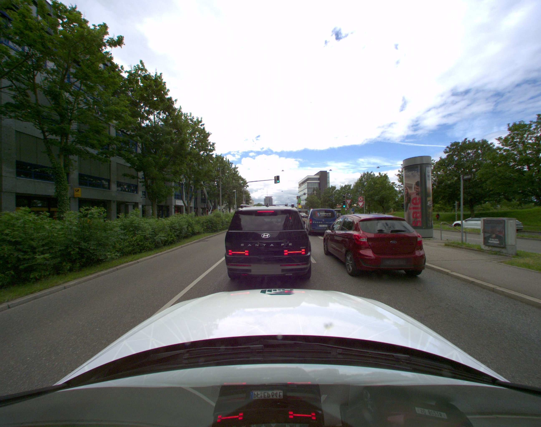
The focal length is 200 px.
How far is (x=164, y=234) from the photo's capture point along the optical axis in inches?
378

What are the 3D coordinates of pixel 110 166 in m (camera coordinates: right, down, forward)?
(-15.39, -4.24, 19.04)

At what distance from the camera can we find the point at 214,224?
16600 millimetres

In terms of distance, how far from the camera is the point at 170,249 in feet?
31.1

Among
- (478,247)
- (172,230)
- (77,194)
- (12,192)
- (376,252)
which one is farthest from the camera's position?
(77,194)

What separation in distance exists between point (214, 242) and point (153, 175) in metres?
9.99

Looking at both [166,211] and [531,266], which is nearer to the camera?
[531,266]

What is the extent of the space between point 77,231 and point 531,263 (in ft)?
40.9

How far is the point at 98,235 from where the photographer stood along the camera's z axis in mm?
6361

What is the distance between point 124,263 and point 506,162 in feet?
113

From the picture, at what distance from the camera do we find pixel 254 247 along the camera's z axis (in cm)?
390

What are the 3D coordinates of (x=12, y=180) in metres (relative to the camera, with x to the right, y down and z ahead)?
(-15.32, -1.87, 11.84)

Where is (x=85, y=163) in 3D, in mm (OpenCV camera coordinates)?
(-15464, -3938, 16568)

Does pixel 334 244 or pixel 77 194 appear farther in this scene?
pixel 77 194

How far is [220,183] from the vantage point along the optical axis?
40034 mm

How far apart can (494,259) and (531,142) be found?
79.3 feet

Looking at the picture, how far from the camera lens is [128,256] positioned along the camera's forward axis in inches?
300

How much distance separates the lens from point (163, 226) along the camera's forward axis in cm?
990

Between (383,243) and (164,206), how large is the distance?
131ft

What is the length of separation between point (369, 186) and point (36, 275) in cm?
4734

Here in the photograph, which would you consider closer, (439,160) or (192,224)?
(192,224)

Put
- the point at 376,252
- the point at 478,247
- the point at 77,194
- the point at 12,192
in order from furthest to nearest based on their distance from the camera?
the point at 77,194 > the point at 12,192 > the point at 478,247 > the point at 376,252

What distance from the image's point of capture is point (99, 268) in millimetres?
6053
